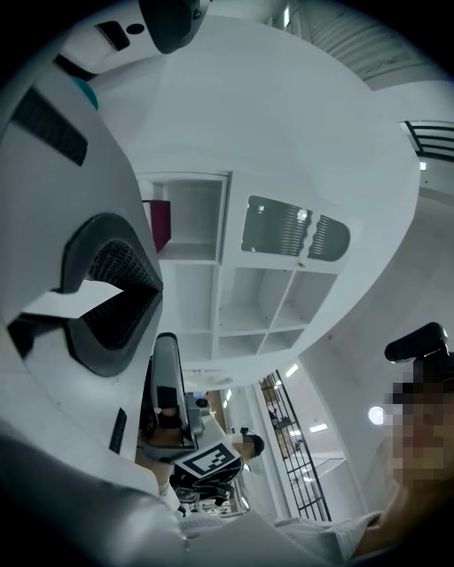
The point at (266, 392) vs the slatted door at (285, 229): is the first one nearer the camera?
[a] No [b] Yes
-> [a]
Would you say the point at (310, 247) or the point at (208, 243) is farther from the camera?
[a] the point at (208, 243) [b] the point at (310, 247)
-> [a]
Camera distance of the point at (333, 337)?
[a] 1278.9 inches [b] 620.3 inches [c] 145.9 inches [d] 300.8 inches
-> [c]
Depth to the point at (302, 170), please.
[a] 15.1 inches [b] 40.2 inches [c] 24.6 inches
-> [a]
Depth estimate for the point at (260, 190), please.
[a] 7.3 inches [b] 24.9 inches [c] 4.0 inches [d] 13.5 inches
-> [d]
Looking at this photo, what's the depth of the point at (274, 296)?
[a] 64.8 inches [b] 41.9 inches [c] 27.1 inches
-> [c]
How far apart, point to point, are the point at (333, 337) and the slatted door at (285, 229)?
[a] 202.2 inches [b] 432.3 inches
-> [a]
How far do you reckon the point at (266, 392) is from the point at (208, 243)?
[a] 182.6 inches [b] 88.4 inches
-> [a]
